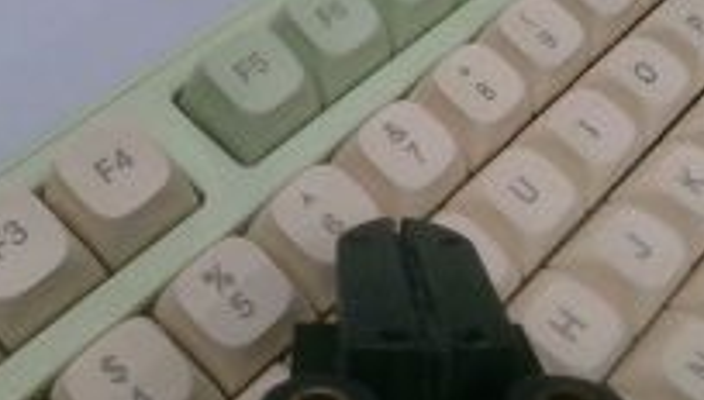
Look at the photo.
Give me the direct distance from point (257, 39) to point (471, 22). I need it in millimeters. 45 millimeters.
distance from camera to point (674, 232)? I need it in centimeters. 12.4 centimeters.
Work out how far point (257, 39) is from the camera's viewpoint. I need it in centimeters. 12.7 centimeters.
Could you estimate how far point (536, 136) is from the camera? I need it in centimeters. 13.2 centimeters.
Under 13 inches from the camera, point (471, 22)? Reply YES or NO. YES.
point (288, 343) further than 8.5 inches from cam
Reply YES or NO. NO.
